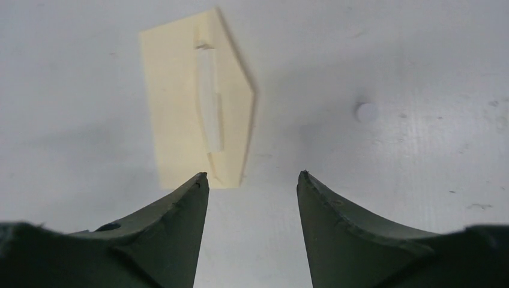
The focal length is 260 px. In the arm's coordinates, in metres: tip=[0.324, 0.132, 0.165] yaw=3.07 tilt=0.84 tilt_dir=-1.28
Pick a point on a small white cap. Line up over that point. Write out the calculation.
Small white cap: at (366, 113)
Where the gripper would land: (304, 149)
Offset right in the picture ≈ 0.063 m
Offset up in the picture ≈ 0.040 m
Picture right, in the arm's axes = (cos(yaw), sin(yaw)) = (cos(3.07), sin(3.07)) = (-0.997, 0.072)
Picture up, in the arm's axes = (-sin(yaw), cos(yaw)) = (-0.072, -0.997)
Move = offset right · picture right + offset up · picture up = 0.063 · (-0.997, 0.072) + 0.040 · (-0.072, -0.997) = (-0.066, -0.035) m
Goal = tip + move = (0.324, 0.132) + (-0.066, -0.035) = (0.258, 0.097) m
Distance to move = √((-0.066)² + (-0.035)²) = 0.075 m
Lined up already (within 0.02 m)? 0.075 ≥ 0.02, so no
